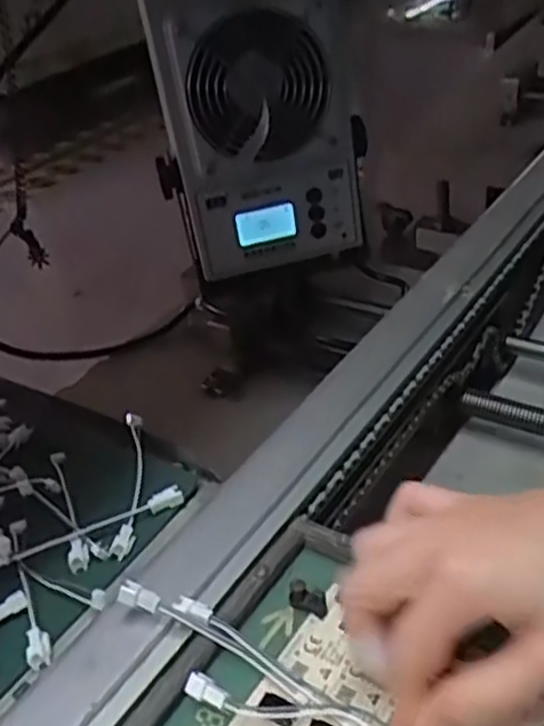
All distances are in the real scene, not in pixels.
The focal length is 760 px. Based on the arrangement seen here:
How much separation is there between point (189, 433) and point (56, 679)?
327mm

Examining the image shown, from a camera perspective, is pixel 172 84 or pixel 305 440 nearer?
pixel 305 440

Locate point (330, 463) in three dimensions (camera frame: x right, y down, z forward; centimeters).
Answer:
(3.4, 5.8, 43.2)

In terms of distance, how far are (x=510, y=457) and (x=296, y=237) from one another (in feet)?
0.832

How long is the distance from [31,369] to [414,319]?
0.343m

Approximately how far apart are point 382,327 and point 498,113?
538 millimetres

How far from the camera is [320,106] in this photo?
0.579 metres

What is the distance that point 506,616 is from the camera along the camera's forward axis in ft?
0.831

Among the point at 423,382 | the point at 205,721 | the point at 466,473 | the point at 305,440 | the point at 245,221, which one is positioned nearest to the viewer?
the point at 205,721

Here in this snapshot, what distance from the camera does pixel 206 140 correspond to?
58.8 cm

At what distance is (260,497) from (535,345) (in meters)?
0.294

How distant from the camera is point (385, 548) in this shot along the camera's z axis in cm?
29.0

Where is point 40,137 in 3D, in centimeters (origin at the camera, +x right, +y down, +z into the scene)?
(-52.1, -50.7, 175.6)

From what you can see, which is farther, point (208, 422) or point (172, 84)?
point (208, 422)

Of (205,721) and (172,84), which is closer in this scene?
(205,721)

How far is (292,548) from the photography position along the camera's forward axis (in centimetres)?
37.3

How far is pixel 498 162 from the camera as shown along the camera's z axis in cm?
95.4

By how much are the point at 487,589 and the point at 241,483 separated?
0.619ft

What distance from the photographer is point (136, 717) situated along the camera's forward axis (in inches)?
12.19

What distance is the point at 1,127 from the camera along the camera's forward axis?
1.678 metres

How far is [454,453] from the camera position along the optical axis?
22.36 inches

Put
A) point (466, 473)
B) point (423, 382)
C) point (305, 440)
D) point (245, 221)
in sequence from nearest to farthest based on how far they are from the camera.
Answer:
point (305, 440)
point (423, 382)
point (466, 473)
point (245, 221)

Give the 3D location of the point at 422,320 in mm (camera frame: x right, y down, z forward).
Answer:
(102, -29, 515)
